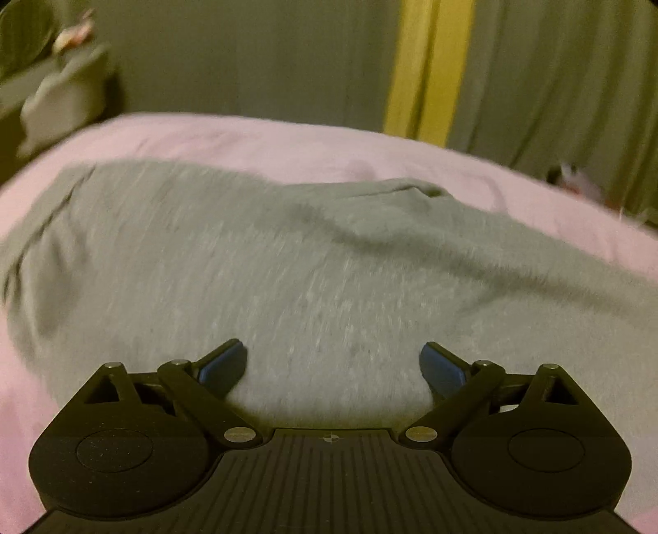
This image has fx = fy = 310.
Question: Locate the pink blanket and estimate the distance from the camera (centimetres). Write 'skip' for anything that's not in the picture.
Answer: x=255, y=136, 37.9 centimeters

Question: Can you tell me which is farther away, point x=195, y=329 or the yellow strip? Write 'skip' for anything that's not in the picture.
Answer: The yellow strip is further away.

Question: Distance of point x=549, y=118 from the lens?
Answer: 82.0 centimeters from the camera.

Question: How far is point x=440, y=464 to point x=360, y=242?
Answer: Somewhere around 16.3 centimeters.

